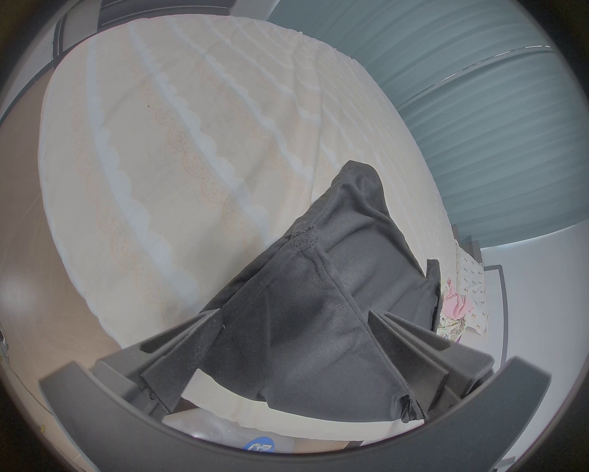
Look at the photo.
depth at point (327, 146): 8.2 in
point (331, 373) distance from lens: 4.8 in
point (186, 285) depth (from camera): 3.7 in
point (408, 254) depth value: 11.0 in
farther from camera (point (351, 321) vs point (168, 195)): point (351, 321)
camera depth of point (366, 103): 15.8 in
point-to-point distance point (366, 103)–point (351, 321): 23.9 in
